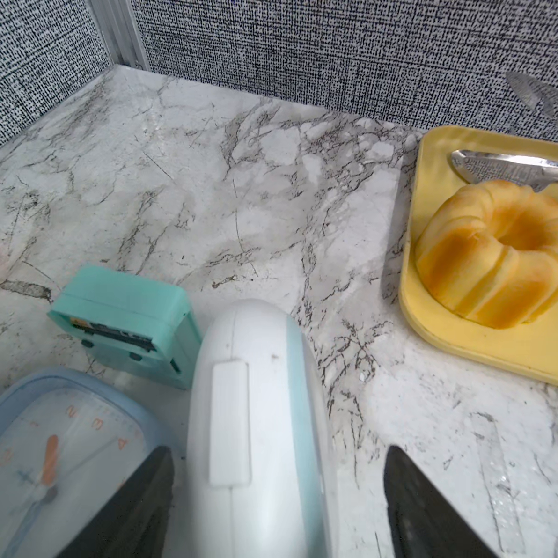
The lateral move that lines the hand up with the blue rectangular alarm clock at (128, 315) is 6.3 centimeters to the left.
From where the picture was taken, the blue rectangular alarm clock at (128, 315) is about 13.9 centimeters away.
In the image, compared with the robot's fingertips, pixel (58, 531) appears lower.
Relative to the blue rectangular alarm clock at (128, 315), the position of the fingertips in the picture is lower.
